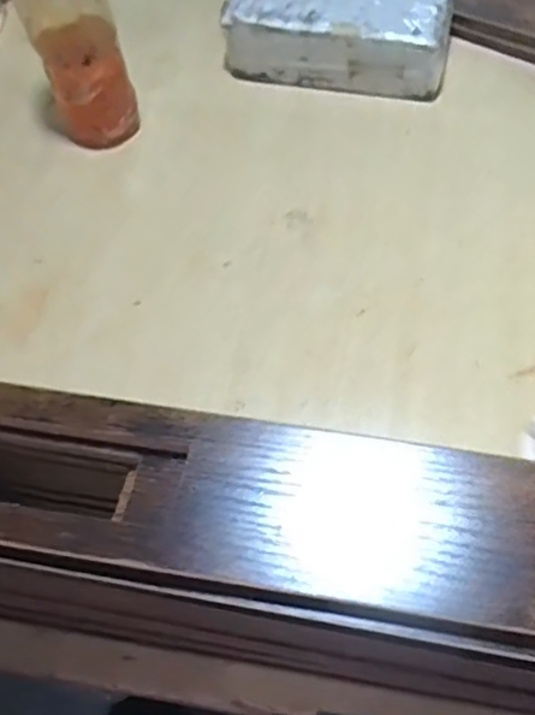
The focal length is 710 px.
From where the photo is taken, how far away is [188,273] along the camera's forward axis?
63.8 centimetres

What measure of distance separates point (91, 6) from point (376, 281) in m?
0.318

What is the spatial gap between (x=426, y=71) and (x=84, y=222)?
340 mm

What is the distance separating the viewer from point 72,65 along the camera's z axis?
65.1cm

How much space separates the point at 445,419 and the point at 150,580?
11.11 inches

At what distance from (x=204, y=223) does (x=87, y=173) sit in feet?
0.396

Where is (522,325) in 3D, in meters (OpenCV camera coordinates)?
(0.210, -0.026, 0.576)

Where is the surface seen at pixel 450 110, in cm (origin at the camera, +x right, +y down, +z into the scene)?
(17.9, -23.6, 71.0)

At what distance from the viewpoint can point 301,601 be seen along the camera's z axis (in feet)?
1.069

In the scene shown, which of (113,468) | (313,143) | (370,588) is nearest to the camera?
(370,588)

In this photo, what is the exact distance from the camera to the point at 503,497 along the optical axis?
334mm

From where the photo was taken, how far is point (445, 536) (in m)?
0.329

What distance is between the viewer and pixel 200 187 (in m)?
0.675

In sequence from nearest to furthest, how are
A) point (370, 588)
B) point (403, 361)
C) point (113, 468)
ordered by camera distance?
1. point (370, 588)
2. point (113, 468)
3. point (403, 361)

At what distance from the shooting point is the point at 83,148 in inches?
27.92

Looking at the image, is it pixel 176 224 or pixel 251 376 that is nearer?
pixel 251 376

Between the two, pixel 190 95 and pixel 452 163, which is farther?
pixel 190 95

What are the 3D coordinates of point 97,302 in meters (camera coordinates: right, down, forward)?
(-0.139, -0.043, 0.625)

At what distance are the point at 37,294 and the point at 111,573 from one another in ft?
1.146

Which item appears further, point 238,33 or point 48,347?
point 238,33

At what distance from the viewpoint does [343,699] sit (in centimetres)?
44.5

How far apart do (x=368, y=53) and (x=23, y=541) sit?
0.539 m

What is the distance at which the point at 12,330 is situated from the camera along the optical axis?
62.2 cm
